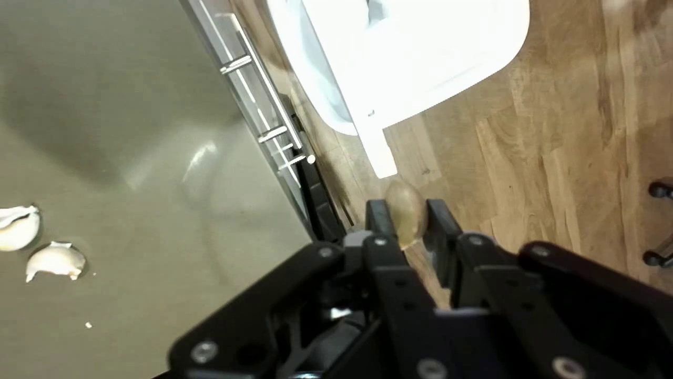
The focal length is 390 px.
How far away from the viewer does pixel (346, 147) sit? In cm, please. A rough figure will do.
132 cm
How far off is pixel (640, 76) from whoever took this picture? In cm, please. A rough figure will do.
146 cm
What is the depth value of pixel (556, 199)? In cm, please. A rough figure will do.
161 cm
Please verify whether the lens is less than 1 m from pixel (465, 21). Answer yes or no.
yes
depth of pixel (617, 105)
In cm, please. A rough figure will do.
149 cm
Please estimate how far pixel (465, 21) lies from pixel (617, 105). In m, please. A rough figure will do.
1.15 m
